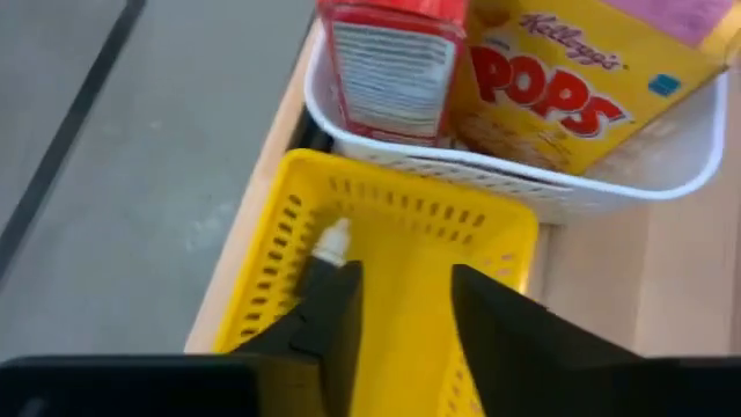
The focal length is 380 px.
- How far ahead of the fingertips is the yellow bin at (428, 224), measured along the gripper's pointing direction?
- Around 8.1 centimetres.
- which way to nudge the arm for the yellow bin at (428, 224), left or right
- Right.
